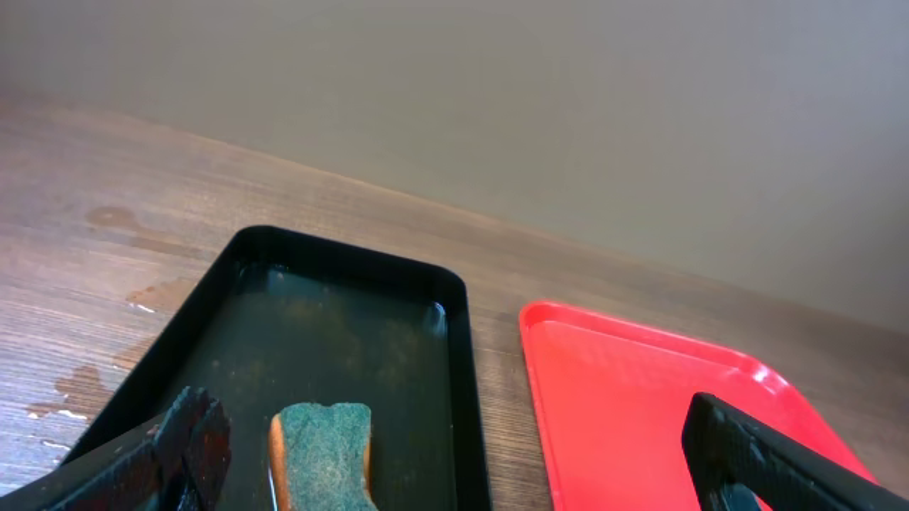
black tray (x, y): (428,290)
